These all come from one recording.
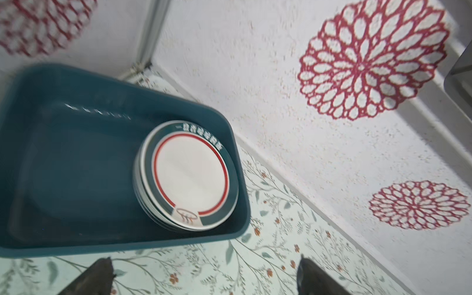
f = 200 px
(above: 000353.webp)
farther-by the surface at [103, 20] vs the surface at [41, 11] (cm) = 9.9
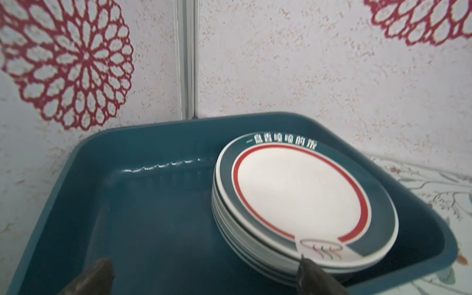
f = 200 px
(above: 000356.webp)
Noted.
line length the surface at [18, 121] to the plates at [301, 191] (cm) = 31.2
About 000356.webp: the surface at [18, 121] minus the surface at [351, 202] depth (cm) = -7.5
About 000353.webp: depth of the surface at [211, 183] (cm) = 35.6
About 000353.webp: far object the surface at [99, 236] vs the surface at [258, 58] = surface at [258, 58]
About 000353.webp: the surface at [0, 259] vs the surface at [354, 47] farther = surface at [354, 47]
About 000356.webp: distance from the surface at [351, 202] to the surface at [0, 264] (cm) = 38.7
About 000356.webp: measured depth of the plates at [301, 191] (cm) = 24.8
